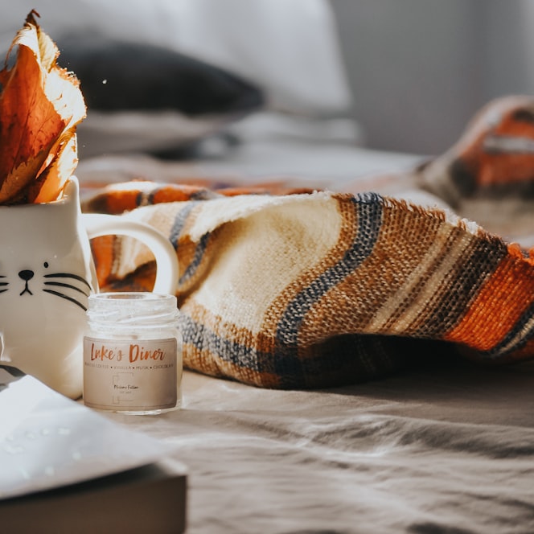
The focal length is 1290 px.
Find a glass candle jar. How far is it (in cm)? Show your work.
Pixel: (133, 352)
Endpoints: (129, 293), (136, 413)
Span in pixels = √((136 - 129)² + (413 - 293)²) = 120 px
Actual span ≈ 5.1 cm
Depth = focal length · actual span / span in pixels = 1290 · 5.1 / 120 = 54.8 cm
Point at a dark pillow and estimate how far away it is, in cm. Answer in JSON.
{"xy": [101, 67], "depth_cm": 124.9}
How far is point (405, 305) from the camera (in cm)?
56.5
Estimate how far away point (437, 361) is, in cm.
63.4
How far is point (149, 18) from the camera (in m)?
1.366
